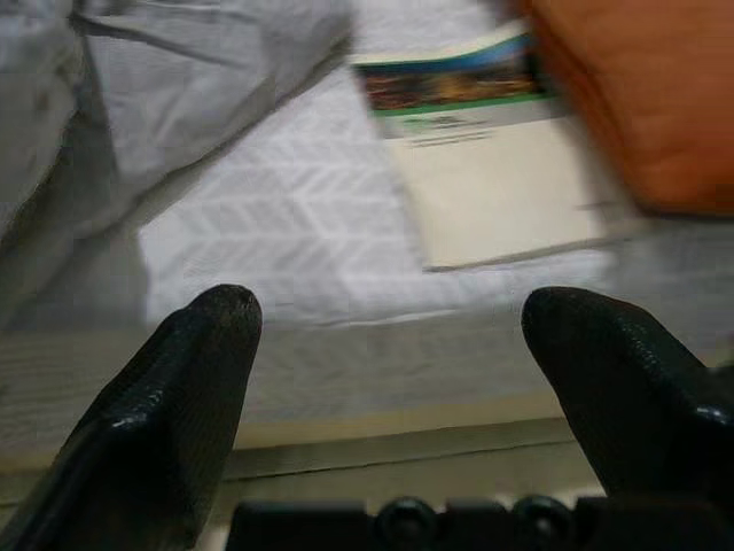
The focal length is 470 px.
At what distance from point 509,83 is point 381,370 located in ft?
0.977

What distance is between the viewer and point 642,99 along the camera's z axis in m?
0.352

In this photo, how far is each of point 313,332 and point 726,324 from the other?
15.30 inches

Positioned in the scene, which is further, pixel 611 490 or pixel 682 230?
pixel 682 230

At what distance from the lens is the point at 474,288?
0.336m

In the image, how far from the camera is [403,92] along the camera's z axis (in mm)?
430

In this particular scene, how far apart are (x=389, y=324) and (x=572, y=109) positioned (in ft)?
0.890

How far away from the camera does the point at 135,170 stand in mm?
340

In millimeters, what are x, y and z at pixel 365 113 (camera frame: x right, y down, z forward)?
(0, -141, 410)

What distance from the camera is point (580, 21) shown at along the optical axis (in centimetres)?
42.2

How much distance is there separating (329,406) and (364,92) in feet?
0.968

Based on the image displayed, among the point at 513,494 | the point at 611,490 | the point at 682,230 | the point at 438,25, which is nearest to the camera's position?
the point at 611,490

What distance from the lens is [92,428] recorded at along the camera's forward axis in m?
0.057

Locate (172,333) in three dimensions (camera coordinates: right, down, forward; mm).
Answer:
(-30, 9, 73)

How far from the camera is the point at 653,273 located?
35.6 cm

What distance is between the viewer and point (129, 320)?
1.039ft

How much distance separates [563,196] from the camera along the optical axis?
1.215 feet

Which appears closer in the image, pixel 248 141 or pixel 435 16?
pixel 248 141

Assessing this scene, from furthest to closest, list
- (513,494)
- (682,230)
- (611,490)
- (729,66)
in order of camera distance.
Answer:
1. (513,494)
2. (682,230)
3. (729,66)
4. (611,490)

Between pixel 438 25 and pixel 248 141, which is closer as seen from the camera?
pixel 248 141

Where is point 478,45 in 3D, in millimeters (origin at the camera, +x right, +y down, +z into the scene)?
(117, -236, 478)

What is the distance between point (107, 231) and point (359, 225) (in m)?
0.178

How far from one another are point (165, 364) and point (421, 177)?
1.078ft
